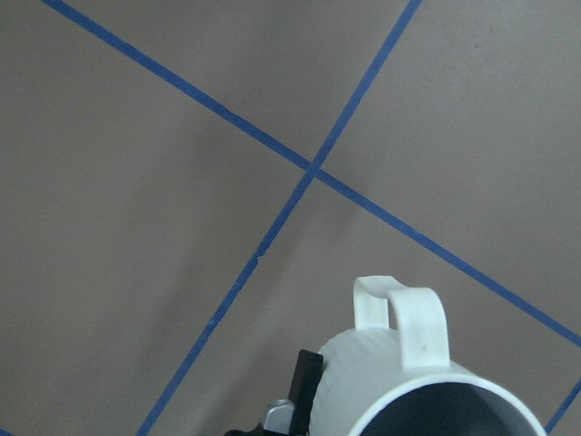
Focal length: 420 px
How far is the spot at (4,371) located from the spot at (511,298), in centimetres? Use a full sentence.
The straight-line distance between the spot at (4,371) and the spot at (511,298) is 52.7 centimeters.

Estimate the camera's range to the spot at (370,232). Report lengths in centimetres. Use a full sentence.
From the viewpoint of this photo, the spot at (370,232) is 42.8 centimeters away.

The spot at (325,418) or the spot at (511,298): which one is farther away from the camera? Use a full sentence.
Looking at the spot at (325,418) and the spot at (511,298), the one further back is the spot at (511,298).

